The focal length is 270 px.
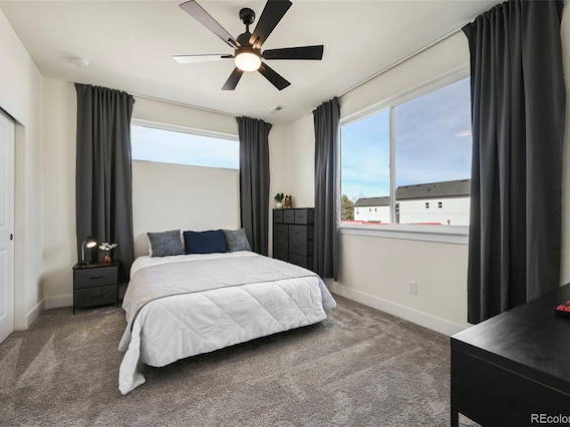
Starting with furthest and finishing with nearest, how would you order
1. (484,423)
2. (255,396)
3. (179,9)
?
(179,9) > (255,396) > (484,423)

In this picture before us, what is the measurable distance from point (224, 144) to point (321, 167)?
5.43 ft

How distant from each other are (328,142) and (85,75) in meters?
3.04

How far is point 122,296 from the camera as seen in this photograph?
3426mm

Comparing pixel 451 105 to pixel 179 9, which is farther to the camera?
pixel 451 105

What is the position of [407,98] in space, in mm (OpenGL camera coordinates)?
(1304, 1228, -2917)

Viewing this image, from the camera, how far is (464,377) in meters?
0.80

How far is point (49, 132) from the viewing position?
122 inches

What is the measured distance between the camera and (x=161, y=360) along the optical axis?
1.77 meters

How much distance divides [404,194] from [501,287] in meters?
1.24

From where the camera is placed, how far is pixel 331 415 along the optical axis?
1481 mm

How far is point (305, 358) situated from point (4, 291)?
2668 mm

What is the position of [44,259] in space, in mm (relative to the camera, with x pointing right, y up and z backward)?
(-2823, -534, -3035)

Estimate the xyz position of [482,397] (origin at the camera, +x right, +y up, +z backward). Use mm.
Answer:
(542, -508, -763)

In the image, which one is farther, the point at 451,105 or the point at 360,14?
the point at 451,105

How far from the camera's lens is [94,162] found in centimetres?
326

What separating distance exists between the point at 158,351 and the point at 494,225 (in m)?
2.62

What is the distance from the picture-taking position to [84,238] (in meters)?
3.18

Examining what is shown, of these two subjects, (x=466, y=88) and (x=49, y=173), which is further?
(x=49, y=173)

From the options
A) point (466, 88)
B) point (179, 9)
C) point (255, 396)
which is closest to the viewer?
point (255, 396)

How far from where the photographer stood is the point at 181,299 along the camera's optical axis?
74.9 inches

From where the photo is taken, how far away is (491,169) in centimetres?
211

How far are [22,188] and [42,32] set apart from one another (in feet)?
4.71
